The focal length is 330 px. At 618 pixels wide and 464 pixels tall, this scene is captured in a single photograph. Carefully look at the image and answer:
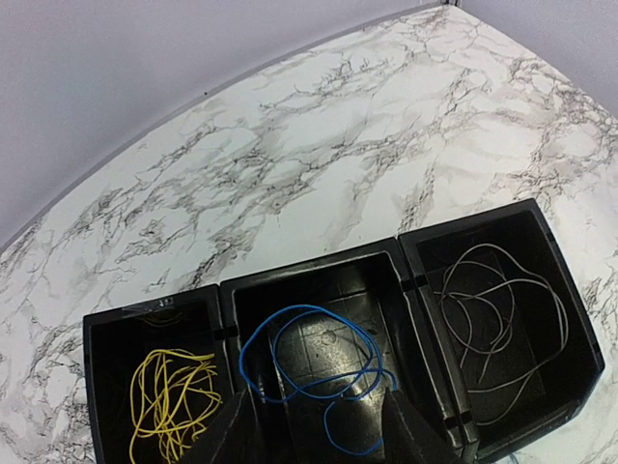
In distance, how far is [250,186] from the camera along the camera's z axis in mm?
335

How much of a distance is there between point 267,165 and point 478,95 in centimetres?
29.5

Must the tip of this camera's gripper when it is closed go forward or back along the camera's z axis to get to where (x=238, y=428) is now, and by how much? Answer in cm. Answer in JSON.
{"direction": "back", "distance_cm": 1.7}

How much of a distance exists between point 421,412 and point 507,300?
13.6 cm

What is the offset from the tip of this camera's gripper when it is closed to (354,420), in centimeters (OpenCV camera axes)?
(3.0, 8.9, 13.5)

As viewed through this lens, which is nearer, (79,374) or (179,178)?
(79,374)

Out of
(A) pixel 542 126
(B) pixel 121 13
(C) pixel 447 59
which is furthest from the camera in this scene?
(C) pixel 447 59

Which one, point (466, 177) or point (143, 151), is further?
point (143, 151)

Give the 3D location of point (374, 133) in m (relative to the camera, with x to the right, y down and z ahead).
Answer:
(0.067, -0.118, 0.351)

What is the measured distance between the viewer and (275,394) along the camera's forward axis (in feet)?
0.772

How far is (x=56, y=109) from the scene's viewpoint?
0.976ft

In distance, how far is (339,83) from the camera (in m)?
0.396

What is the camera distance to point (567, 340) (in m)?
0.184

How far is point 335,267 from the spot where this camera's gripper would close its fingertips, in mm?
121

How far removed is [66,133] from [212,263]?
28.5cm

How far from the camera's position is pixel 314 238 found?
0.303 m

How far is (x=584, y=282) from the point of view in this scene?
254 mm

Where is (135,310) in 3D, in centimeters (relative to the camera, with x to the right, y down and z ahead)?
(-12.6, 5.1, 20.3)

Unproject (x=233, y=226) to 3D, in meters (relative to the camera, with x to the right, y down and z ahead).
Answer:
(-0.081, -0.012, 0.315)

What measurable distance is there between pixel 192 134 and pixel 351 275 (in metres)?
0.284

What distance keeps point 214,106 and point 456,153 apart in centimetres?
31.0

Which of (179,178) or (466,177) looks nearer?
(466,177)

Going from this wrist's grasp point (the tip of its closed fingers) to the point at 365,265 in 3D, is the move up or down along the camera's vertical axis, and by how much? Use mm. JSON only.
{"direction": "up", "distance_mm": 35}

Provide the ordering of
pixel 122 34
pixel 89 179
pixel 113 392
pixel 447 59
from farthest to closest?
pixel 447 59 > pixel 89 179 > pixel 122 34 > pixel 113 392

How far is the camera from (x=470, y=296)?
255 mm

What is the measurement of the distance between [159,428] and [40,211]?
1.253ft

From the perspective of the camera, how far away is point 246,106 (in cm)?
39.1
